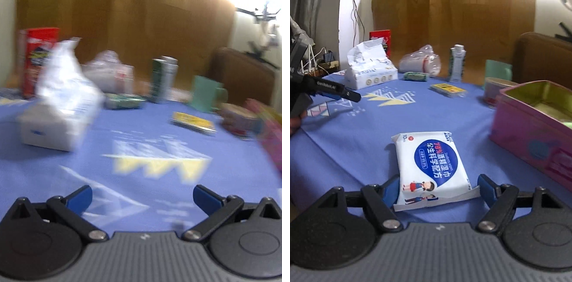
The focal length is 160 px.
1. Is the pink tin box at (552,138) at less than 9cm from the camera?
no
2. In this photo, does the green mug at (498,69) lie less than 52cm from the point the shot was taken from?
yes
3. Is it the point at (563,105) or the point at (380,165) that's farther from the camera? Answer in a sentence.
Of the pair the point at (563,105) and the point at (380,165), the one farther out is the point at (563,105).
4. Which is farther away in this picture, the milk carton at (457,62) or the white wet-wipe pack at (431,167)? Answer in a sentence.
Between the milk carton at (457,62) and the white wet-wipe pack at (431,167), the more distant from the lens is the milk carton.
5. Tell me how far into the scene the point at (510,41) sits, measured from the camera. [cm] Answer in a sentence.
The image puts the point at (510,41) at a depth of 42.1cm.
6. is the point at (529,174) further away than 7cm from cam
yes
